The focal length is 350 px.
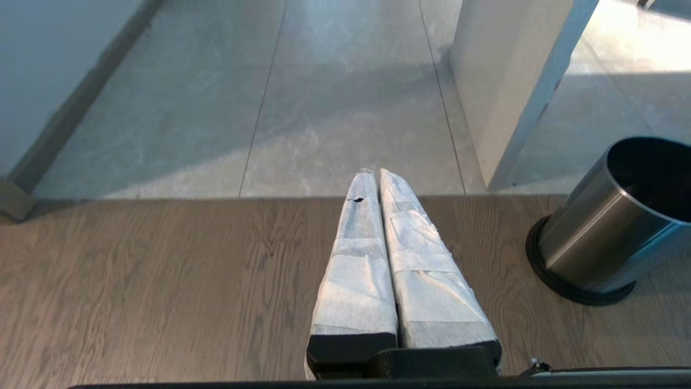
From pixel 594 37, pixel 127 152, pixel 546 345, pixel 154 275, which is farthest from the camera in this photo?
pixel 594 37

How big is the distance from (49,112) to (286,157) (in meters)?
0.73

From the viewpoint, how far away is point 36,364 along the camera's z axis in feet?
2.33

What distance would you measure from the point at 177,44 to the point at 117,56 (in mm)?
222

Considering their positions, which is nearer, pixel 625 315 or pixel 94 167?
pixel 625 315

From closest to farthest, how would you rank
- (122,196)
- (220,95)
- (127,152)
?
1. (122,196)
2. (127,152)
3. (220,95)

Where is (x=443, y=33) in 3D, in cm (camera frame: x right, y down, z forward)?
(40.9, -68.1, 141.8)

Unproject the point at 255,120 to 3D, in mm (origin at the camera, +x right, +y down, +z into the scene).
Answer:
(-283, -260, 1131)

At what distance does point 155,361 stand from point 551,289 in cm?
84.8

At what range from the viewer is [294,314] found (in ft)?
2.47

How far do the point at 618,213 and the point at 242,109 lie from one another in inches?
40.90

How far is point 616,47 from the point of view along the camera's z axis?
1323 millimetres

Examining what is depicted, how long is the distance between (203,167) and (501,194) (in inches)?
32.74

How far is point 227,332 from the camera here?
0.73m

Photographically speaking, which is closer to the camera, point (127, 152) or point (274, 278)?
point (274, 278)

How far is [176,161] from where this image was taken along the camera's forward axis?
103.3 cm

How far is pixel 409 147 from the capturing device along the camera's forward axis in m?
1.04

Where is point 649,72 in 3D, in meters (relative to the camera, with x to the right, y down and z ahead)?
(1.089, -0.458, 1.228)

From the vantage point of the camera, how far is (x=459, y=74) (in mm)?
1158

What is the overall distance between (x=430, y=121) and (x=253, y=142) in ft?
1.82

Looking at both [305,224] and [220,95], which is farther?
[220,95]

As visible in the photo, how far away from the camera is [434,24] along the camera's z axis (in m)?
1.46

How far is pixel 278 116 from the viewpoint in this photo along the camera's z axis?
113.8 cm
